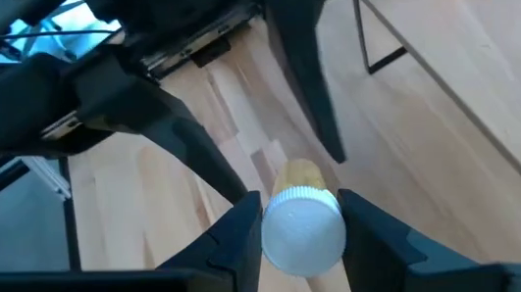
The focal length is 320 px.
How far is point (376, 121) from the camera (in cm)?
39.0
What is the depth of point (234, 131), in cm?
46.0
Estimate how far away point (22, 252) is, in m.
1.683
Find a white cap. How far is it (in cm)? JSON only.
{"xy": [302, 231], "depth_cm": 9.0}
